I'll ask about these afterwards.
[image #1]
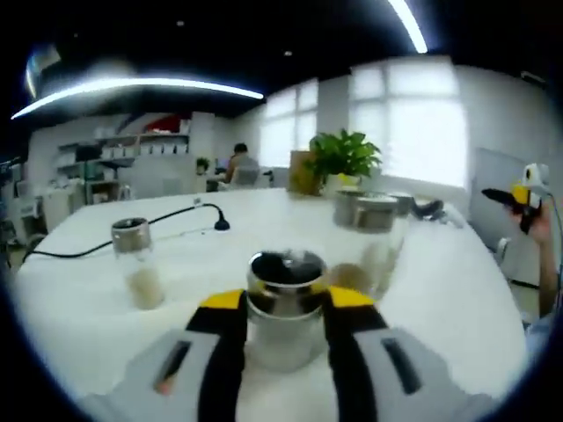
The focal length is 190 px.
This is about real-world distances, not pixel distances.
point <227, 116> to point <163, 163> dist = 4.74 m
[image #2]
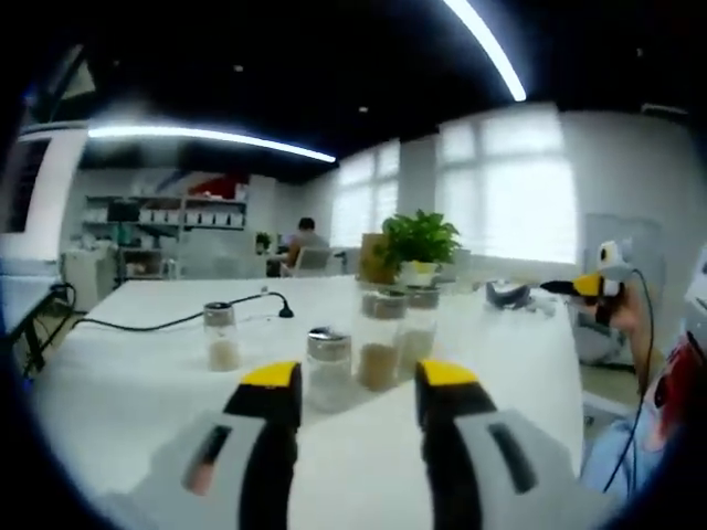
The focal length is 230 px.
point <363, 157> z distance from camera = 3.89 m
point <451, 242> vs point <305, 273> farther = point <305, 273>
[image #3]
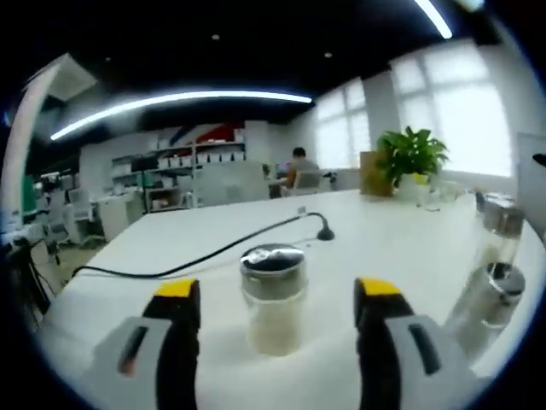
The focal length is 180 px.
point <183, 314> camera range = 0.07 m
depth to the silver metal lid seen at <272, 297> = 0.10 m
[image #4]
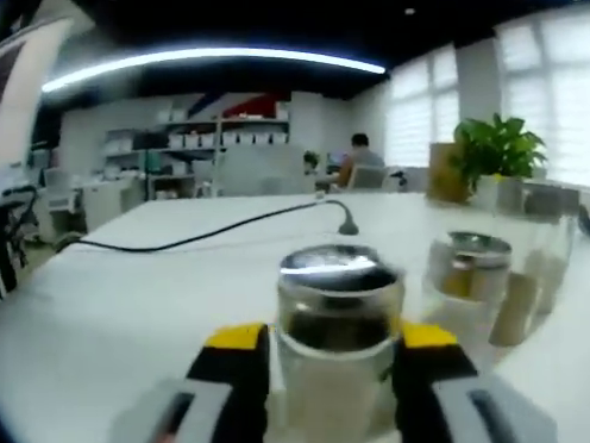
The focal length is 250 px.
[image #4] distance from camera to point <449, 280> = 0.09 m
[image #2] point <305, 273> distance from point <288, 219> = 3.22 m
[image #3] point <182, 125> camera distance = 4.22 m
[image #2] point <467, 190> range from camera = 2.44 m
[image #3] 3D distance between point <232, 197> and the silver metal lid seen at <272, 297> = 1.19 m
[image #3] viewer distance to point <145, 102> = 2.33 m
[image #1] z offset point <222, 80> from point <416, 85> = 1.39 m
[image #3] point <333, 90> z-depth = 3.24 m
